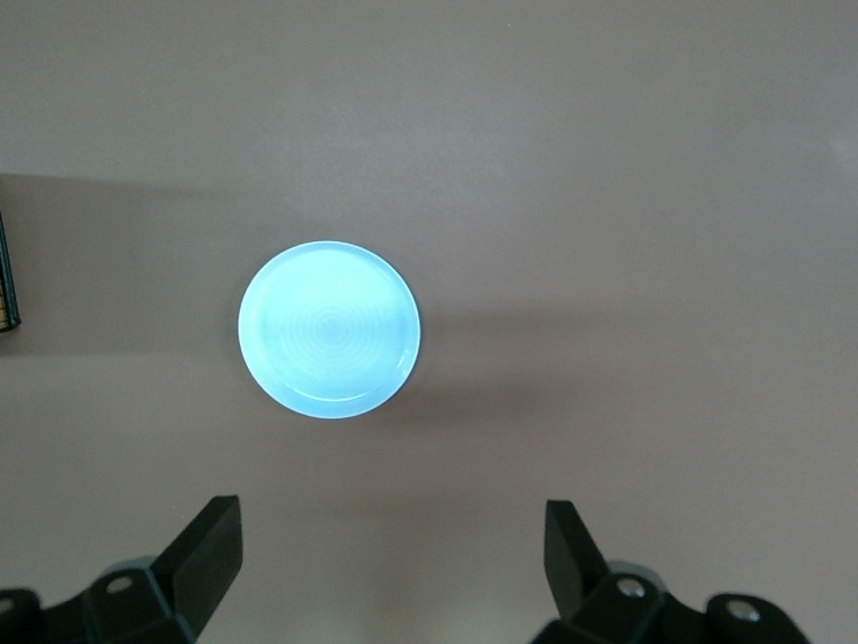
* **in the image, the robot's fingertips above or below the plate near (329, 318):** below
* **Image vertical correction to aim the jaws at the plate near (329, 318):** up
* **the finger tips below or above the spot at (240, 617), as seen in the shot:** above
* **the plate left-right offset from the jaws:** 3.6 in left
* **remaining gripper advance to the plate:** 14.8 in
